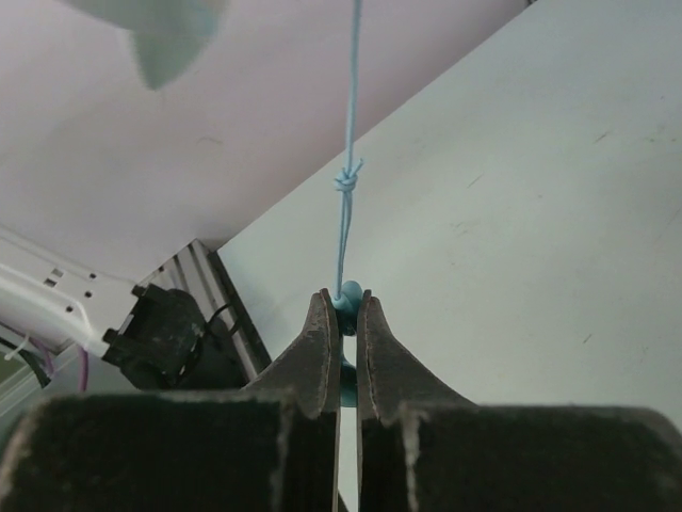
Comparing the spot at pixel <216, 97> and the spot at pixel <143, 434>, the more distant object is the spot at pixel <216, 97>.
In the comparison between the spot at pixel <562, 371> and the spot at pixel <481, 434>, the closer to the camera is the spot at pixel <481, 434>.
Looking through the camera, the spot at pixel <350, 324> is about 12.2 cm away.
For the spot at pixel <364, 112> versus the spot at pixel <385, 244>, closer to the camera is the spot at pixel <385, 244>.
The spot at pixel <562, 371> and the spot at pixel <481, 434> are 37.3 cm apart.
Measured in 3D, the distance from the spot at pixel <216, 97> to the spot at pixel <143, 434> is 69.7 cm.
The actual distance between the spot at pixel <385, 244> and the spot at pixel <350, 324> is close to 42.7 cm.
